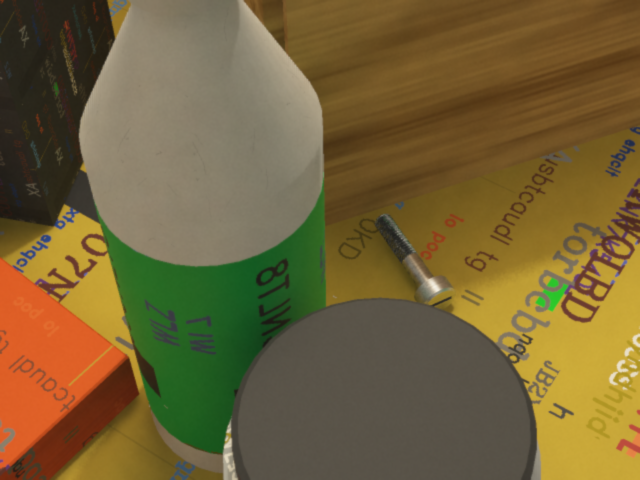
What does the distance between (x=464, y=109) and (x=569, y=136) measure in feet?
0.220

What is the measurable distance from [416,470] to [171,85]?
116mm

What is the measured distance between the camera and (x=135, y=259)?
1.052ft

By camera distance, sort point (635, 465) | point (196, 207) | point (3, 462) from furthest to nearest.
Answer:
point (635, 465) > point (3, 462) > point (196, 207)

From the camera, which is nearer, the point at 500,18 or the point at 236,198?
the point at 236,198

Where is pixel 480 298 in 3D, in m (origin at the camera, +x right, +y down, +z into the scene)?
(0.064, 0.024, 0.460)

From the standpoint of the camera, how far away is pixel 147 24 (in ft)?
0.900

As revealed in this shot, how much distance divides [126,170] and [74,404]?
0.441ft

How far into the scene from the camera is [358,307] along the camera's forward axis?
0.326 metres

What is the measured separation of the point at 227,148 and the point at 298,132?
23 millimetres

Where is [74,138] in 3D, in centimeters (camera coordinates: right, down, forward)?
(-10.5, -4.4, 49.1)

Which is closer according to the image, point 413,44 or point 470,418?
point 470,418

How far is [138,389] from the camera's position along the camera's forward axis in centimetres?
43.6

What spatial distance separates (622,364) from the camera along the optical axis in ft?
1.444

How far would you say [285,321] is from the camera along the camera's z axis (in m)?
0.349

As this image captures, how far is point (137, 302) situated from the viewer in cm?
34.2

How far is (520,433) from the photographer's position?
0.301 m
